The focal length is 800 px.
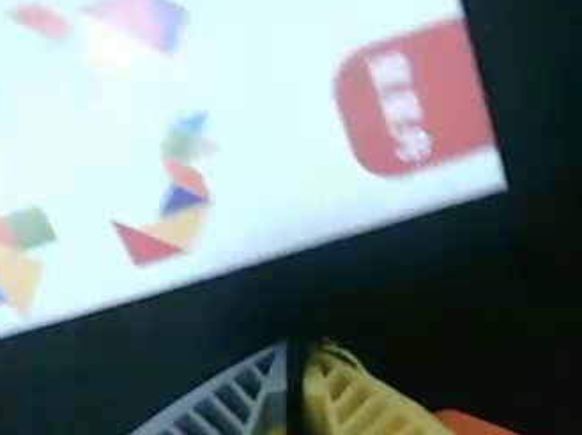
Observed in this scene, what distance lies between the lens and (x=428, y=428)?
0.335 ft

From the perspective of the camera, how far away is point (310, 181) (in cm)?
13.0

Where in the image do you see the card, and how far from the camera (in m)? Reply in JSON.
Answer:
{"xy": [145, 128], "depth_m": 0.127}

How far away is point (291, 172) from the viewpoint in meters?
0.129

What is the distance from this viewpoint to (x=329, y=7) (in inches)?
4.66

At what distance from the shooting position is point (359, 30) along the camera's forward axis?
0.120 meters

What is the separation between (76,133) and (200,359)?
4.5 cm

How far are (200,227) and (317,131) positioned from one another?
0.025 m

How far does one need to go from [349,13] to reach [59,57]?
4.3 centimetres

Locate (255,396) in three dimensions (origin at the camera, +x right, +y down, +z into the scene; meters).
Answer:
(-0.005, 0.026, 0.118)

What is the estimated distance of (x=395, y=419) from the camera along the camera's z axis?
0.105 meters

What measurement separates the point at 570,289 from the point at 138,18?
83 mm

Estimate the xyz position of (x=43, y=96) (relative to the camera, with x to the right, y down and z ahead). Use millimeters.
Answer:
(-37, -18, 125)

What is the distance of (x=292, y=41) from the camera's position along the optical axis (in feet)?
0.396

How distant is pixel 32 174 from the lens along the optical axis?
0.130 m
